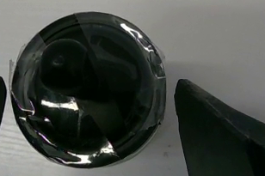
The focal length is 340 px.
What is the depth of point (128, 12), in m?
0.245
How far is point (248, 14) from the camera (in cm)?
23.4
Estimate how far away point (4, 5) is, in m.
0.260
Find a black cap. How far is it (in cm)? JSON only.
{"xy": [88, 89], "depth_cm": 11.4}
